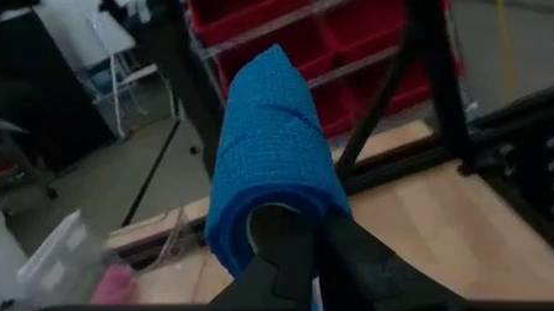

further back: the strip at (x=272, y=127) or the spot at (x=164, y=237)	the spot at (x=164, y=237)
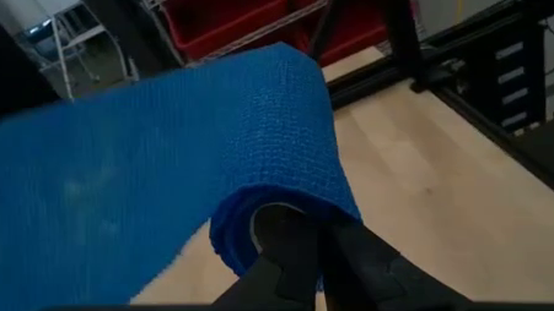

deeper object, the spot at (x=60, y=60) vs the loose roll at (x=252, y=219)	the spot at (x=60, y=60)
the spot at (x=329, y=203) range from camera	3.9 inches
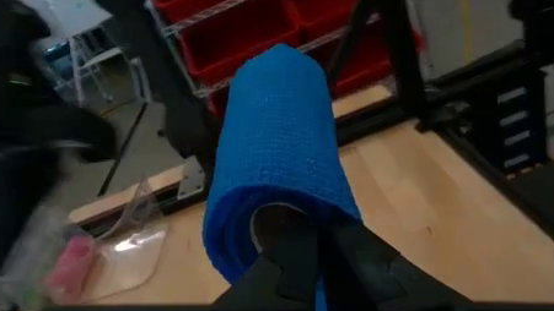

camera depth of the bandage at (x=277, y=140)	4.4 inches
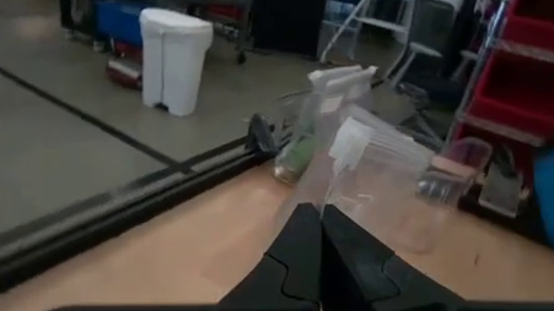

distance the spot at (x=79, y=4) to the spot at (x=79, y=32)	9.9 inches
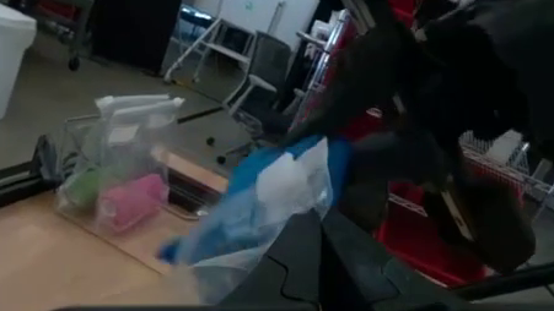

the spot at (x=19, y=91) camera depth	109.4 inches
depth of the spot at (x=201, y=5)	190.6 inches
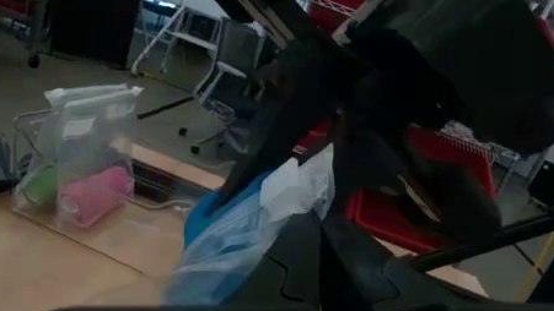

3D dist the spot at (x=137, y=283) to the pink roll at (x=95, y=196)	5.0 inches
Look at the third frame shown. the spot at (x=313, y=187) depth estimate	3.9 inches
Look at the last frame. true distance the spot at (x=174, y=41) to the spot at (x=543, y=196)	184.5 inches
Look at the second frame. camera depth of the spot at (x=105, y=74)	183.9 inches
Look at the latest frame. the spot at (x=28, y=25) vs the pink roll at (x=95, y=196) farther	the spot at (x=28, y=25)
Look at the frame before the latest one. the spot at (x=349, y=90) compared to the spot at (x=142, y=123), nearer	the spot at (x=349, y=90)
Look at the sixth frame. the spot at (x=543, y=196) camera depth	175.7 inches
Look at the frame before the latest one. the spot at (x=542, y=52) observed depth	5.1 inches
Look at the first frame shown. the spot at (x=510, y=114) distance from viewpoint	26.4 inches
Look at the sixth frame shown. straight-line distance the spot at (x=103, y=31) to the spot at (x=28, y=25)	27.6 inches
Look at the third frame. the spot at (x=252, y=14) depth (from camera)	75.2 inches
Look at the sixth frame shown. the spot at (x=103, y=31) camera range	166.3 inches
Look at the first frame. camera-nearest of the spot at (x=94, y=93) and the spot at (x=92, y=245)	the spot at (x=92, y=245)
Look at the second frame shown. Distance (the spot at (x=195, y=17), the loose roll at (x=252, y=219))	77.1 inches
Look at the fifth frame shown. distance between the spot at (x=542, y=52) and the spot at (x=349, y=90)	3.0 inches
